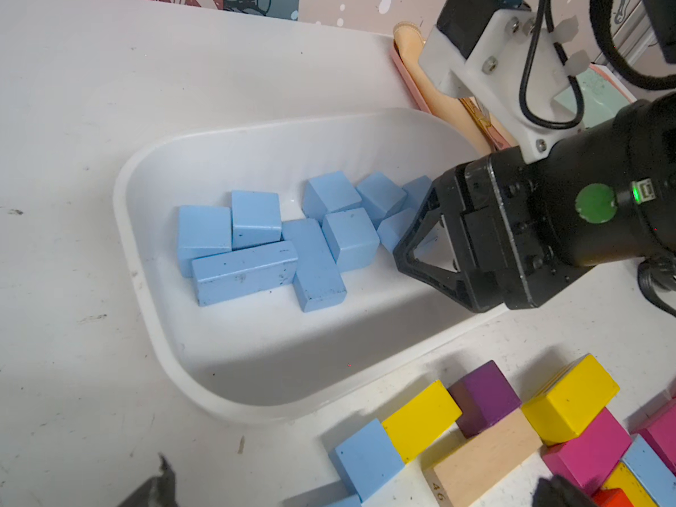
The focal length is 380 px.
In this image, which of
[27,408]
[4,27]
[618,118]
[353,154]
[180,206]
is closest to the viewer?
[618,118]

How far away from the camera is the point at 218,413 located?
0.148m

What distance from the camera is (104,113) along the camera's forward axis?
309mm

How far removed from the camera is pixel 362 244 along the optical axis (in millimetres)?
260

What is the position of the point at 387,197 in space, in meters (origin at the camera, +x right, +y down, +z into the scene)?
(0.037, -0.039, 0.289)

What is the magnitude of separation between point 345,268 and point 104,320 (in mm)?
149

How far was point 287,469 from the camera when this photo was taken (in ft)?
0.655

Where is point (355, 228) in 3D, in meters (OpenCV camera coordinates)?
(0.013, -0.016, 0.266)

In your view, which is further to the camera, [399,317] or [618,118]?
[399,317]

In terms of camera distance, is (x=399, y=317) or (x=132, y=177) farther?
(x=399, y=317)

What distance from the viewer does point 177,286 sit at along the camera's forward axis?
0.240m

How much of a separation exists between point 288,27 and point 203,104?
171 millimetres

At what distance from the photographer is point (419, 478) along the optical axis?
212 millimetres

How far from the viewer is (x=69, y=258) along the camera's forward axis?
0.237 m

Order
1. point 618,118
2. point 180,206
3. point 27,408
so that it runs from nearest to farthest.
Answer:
point 618,118 → point 27,408 → point 180,206

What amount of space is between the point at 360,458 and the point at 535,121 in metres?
0.184

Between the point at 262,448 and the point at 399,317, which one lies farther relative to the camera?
the point at 399,317

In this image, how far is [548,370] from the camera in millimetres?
277

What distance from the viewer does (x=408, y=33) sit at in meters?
0.450

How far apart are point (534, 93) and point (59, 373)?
277mm

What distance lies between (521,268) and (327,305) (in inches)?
5.08

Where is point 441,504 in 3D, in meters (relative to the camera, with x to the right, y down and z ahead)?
(0.057, 0.130, 0.204)

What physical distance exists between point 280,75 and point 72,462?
1.128 ft
